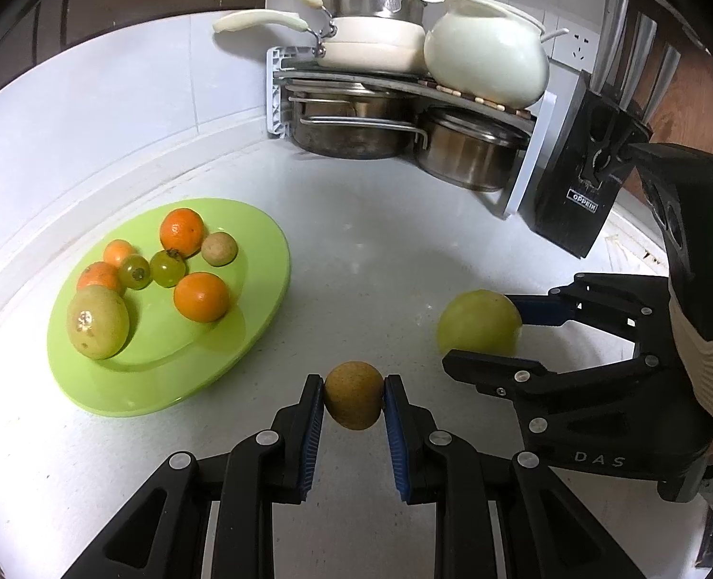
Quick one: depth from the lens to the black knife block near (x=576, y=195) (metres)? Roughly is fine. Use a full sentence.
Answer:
The depth of the black knife block near (x=576, y=195) is 0.26 metres.
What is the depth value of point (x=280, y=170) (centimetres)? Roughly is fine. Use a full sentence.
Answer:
Point (x=280, y=170) appears at a camera distance of 35 centimetres.
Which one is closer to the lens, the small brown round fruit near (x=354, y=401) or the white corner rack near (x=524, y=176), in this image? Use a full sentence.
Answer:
In the depth comparison of the small brown round fruit near (x=354, y=401) and the white corner rack near (x=524, y=176), the closer one is the small brown round fruit.
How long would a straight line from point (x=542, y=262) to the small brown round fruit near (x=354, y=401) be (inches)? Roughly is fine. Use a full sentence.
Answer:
The direct distance between point (x=542, y=262) and the small brown round fruit near (x=354, y=401) works out to 11 inches.
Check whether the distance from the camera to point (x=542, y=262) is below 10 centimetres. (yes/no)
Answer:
No
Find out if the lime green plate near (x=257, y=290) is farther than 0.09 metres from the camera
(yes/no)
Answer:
Yes
